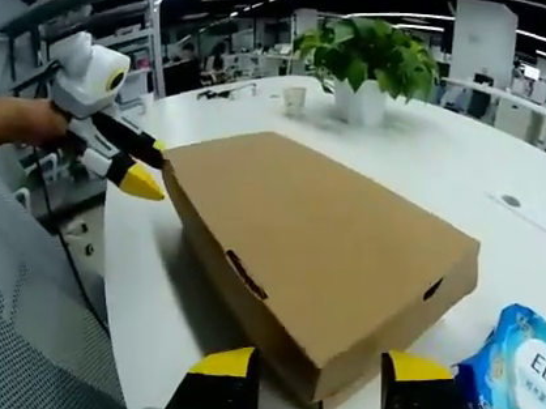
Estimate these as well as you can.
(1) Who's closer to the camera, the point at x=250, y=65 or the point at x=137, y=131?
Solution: Going with the point at x=137, y=131.
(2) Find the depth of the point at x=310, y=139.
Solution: Looks like 2.0 feet.
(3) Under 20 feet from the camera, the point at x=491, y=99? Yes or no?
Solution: yes
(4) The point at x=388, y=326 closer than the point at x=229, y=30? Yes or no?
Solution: yes
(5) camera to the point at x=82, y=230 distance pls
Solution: The depth is 5.8 feet.
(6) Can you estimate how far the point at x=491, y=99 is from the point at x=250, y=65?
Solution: It's about 16.0 feet.
